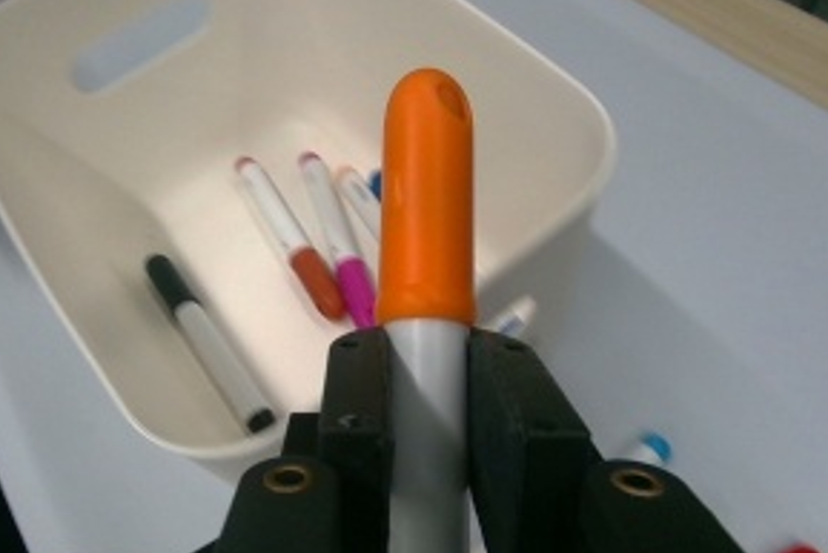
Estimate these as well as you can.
Input: Give a pixel on any tape, and its distance along the optical axis in inches.
Output: I can't find the tape in this picture.
Input: Where in the image do you see an orange-capped marker, and how far from the camera (in inches)?
Output: (425, 204), 4.2 inches
